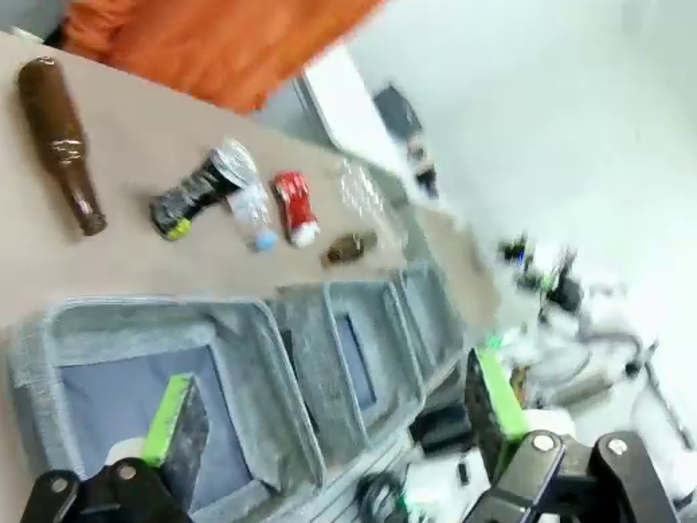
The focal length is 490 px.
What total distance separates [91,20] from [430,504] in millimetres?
1139

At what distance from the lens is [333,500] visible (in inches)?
32.03

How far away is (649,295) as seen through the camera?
289.0 centimetres

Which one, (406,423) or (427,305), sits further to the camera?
(427,305)

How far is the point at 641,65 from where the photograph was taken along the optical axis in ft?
9.28

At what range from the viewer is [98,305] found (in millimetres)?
318

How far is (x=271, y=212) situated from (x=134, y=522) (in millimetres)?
708

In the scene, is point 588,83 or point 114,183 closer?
point 114,183

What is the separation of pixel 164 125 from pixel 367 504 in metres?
0.77

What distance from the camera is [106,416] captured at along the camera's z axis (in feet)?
1.19

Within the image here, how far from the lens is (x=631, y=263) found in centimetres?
295.0

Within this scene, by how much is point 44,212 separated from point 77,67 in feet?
0.75

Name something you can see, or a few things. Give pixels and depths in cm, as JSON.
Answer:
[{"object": "black can", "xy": [188, 196], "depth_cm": 50.1}, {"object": "red can", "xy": [294, 205], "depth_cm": 78.2}]

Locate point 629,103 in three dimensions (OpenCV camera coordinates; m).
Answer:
(1.988, -1.085, 2.900)

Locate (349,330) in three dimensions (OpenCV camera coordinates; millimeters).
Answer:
(3, 114, 794)

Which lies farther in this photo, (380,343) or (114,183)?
(380,343)

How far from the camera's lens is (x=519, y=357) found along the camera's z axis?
1.98 metres

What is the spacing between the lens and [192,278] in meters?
0.55
